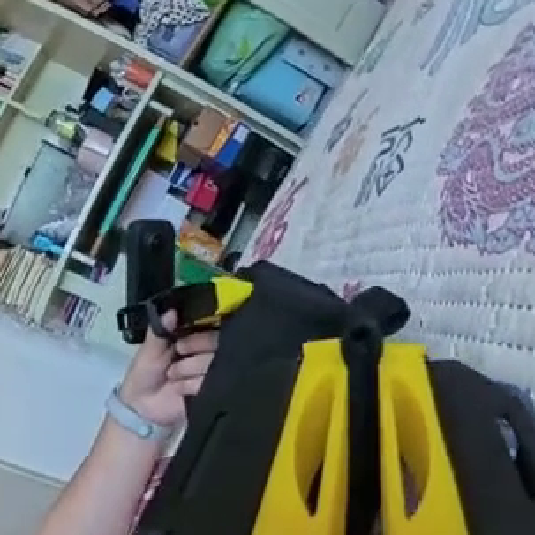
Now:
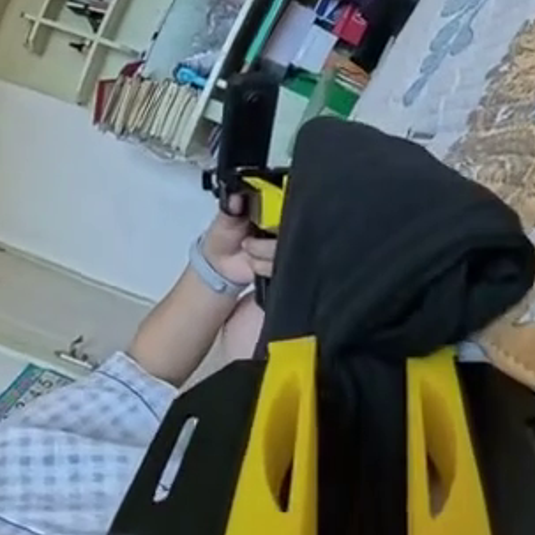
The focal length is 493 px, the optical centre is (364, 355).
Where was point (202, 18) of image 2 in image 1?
[60, 184]
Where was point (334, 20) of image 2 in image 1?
[187, 188]
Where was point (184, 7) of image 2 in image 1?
[44, 170]
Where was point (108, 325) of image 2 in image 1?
out of view
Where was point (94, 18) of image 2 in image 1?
out of view
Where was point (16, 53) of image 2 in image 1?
out of view
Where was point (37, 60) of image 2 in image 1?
out of view
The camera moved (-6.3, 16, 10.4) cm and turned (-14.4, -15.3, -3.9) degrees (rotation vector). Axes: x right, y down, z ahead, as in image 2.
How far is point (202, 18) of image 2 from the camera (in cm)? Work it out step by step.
Same point in image 1: (60, 184)
Lens distortion: too large to triangulate
Estimated depth: about 194.8 cm
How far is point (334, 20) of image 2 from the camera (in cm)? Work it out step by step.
Same point in image 1: (187, 188)
Lens distortion: too large to triangulate
Estimated depth: about 204.5 cm
